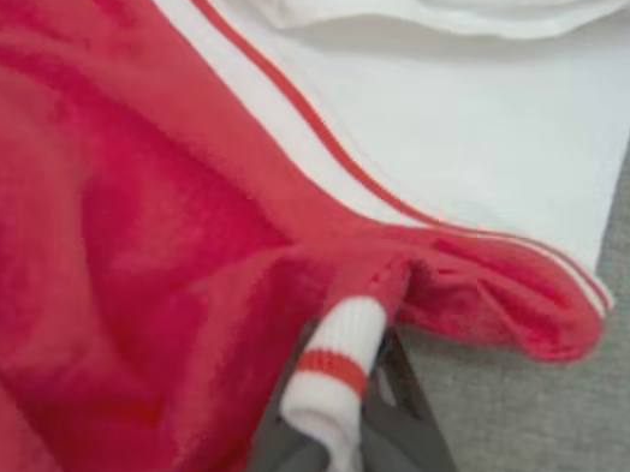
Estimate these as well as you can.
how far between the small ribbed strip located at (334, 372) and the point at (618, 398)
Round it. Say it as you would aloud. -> seven centimetres
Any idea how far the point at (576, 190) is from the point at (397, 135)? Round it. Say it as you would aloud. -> four centimetres
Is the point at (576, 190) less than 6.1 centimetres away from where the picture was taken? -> no
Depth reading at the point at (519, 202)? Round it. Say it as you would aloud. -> fourteen centimetres
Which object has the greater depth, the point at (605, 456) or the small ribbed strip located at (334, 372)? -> the point at (605, 456)
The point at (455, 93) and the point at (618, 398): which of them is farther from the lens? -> the point at (455, 93)
